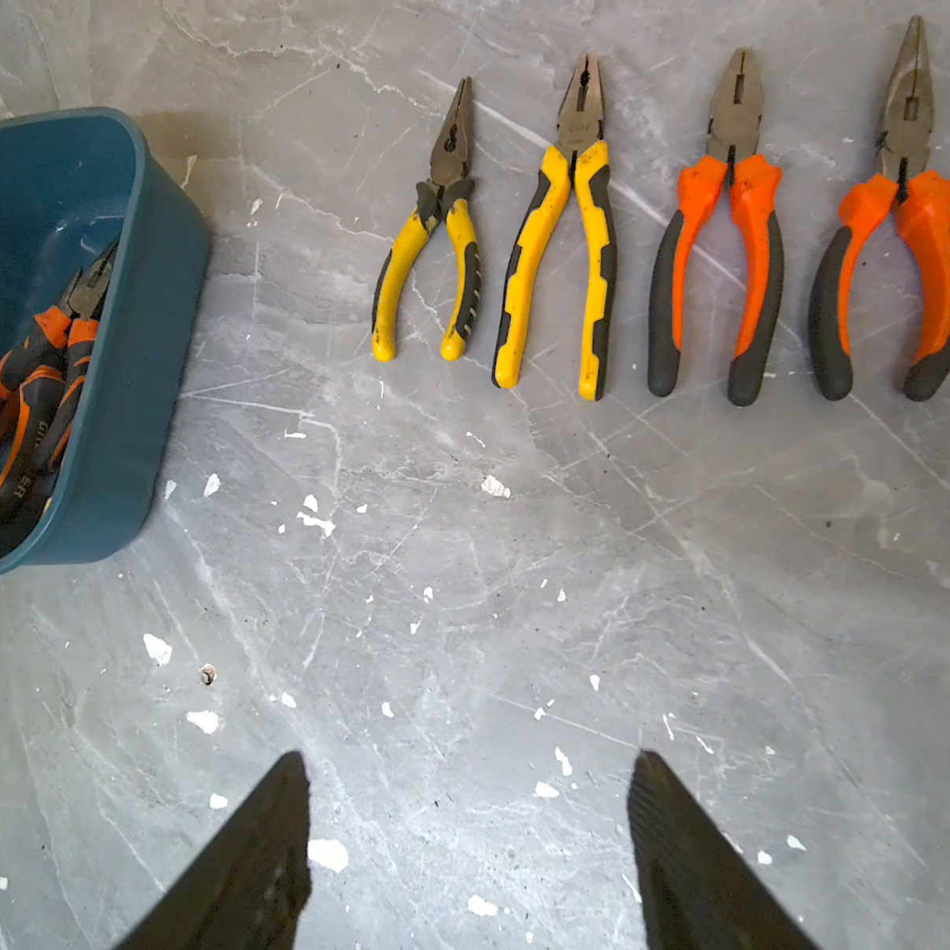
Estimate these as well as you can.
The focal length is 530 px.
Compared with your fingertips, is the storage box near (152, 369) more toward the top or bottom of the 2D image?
The storage box near (152, 369) is nearer the top of the 2D image than the fingertips.
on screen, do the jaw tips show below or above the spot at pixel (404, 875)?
The jaw tips appear above the spot at pixel (404, 875) in the camera image.
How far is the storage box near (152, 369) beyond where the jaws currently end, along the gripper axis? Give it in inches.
8.9 inches more.
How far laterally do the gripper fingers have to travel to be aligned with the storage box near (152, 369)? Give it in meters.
About 0.172 meters to the left, I think.
